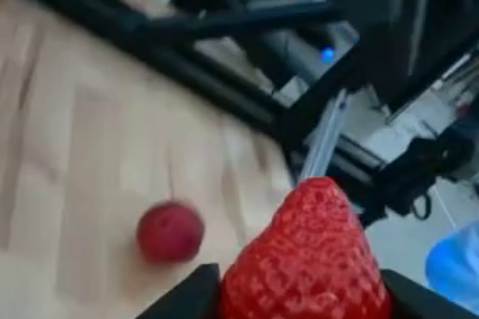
Q: If this photo were flipped vertically, top to bottom, would the red cherry near 171,227 be on the right or left side of the red strawberry near 303,307?
A: left
Q: First claim: the red strawberry near 303,307 is closer to the camera than the red cherry near 171,227. Second claim: the red cherry near 171,227 is closer to the camera than the red strawberry near 303,307. Which should be rejected, the first claim or the second claim?
A: the second claim
Q: Suppose a sound pulse were emitted from the camera. Which would it hit later, the red strawberry near 303,307 or the red cherry near 171,227?
A: the red cherry
Q: If this photo were rotated 90 degrees counterclockwise, would the red strawberry near 303,307 end up above or below the red cherry near 171,227?
A: above
